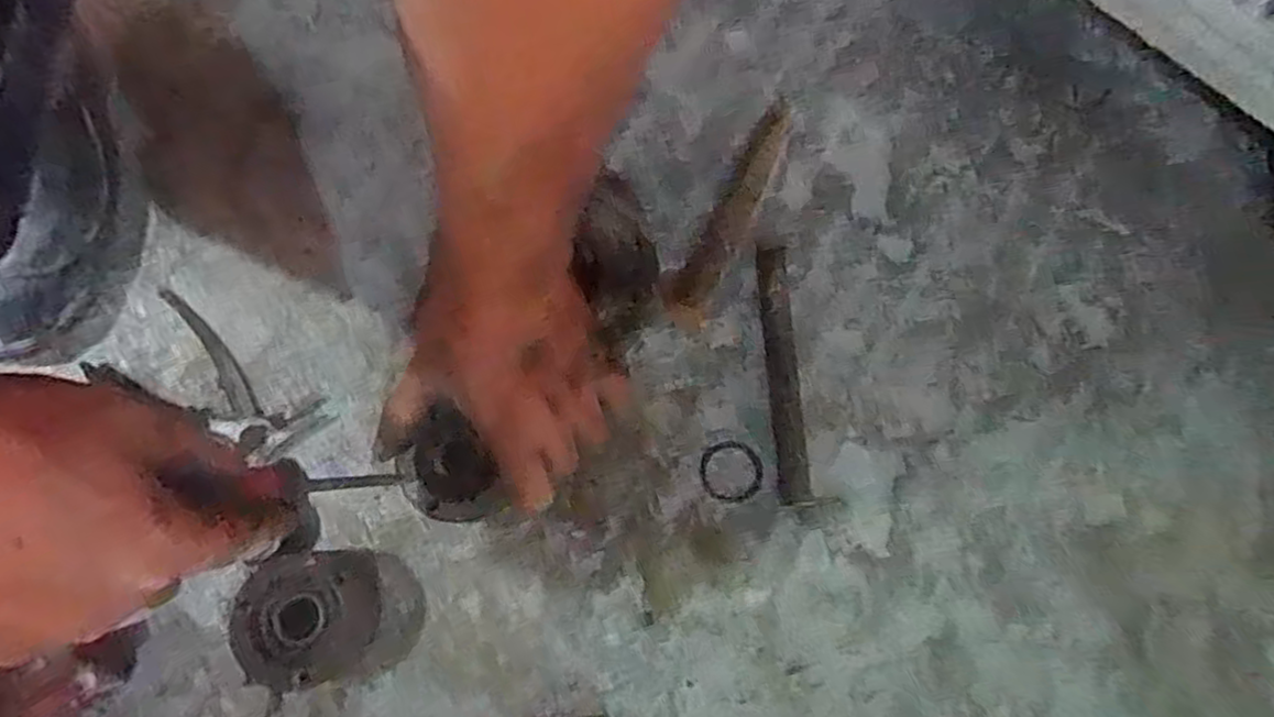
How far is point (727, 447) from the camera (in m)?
0.428
